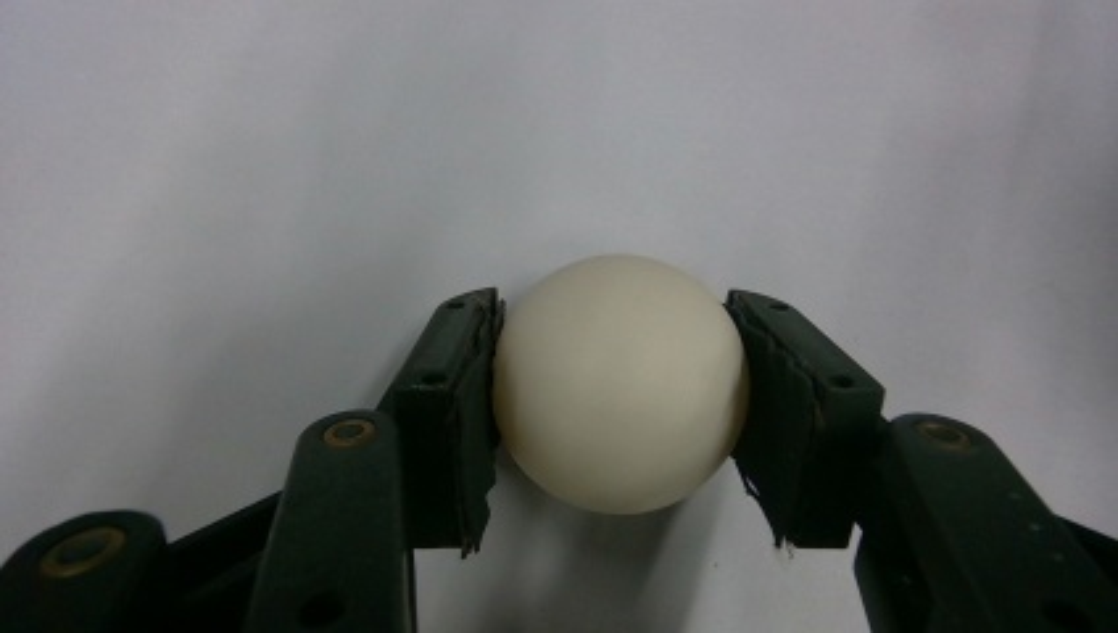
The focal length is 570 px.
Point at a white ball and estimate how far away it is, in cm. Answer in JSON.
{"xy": [618, 365], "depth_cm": 6.6}
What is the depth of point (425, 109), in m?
0.121
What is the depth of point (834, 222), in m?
0.124
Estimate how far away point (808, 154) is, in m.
0.128
